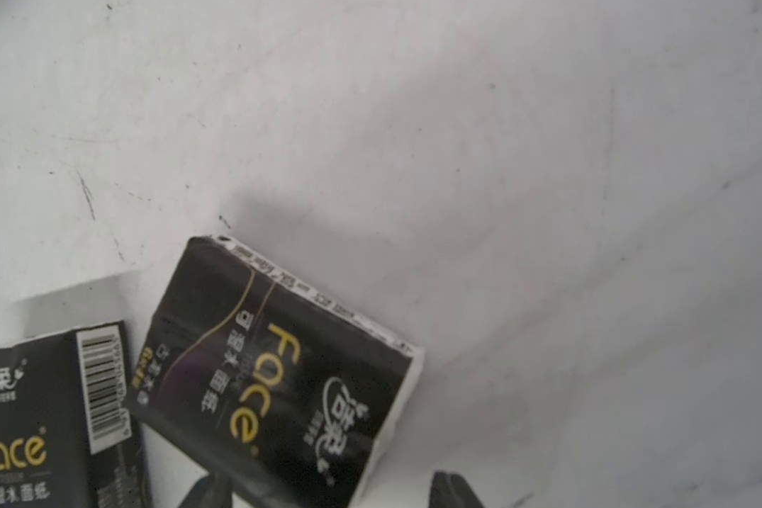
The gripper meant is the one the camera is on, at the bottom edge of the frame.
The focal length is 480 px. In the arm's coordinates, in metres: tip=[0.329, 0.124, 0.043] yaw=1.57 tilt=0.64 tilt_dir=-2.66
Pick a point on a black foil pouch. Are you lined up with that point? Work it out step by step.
Black foil pouch: pixel (270, 381)
Where the gripper would land, going straight down: (342, 492)
Gap right in the image: about -0.017 m
Gap up in the image: about 0.020 m
Image right, in the arm's axes = (cos(yaw), sin(yaw)) = (cos(1.57), sin(1.57)) = (0.001, 1.000)
Image up, in the arm's axes = (-sin(yaw), cos(yaw)) = (-1.000, 0.001)
Move = gap right * image right + gap up * image up = -0.017 * (0.001, 1.000) + 0.020 * (-1.000, 0.001) = (-0.020, -0.017) m
Target = tip + move = (0.329, 0.124) + (-0.020, -0.017) = (0.309, 0.107) m
Distance to move = sqrt((-0.020)^2 + (-0.017)^2) = 0.026 m
Lined up (within 0.02 m)? 0.026 >= 0.02, so no
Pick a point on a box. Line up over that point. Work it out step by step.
Box: pixel (57, 455)
Where the gripper would land, going straight down: (342, 492)
Gap right in the image: about -0.079 m
Gap up in the image: about -0.002 m
Image right, in the arm's axes = (cos(yaw), sin(yaw)) = (cos(1.57), sin(1.57)) = (0.001, 1.000)
Image up, in the arm's axes = (-sin(yaw), cos(yaw)) = (-1.000, 0.001)
Move = gap right * image right + gap up * image up = -0.079 * (0.001, 1.000) + (-0.002) * (-1.000, 0.001) = (0.002, -0.079) m
Target = tip + move = (0.329, 0.124) + (0.002, -0.079) = (0.331, 0.045) m
Distance to move = sqrt(0.002^2 + (-0.079)^2) = 0.079 m
Already lined up (within 0.02 m)? 0.079 >= 0.02, so no
